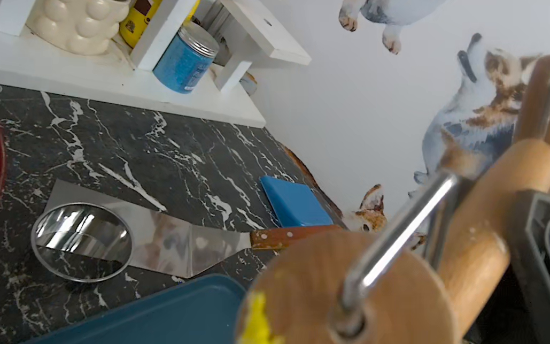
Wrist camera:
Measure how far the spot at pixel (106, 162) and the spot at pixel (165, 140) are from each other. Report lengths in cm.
10 centimetres
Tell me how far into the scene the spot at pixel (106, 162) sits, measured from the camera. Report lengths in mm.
437 millimetres
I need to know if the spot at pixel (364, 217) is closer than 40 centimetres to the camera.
No
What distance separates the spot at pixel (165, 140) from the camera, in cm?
52 centimetres
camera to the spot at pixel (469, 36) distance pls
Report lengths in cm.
58 centimetres
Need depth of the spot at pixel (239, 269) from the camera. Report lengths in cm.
45 centimetres
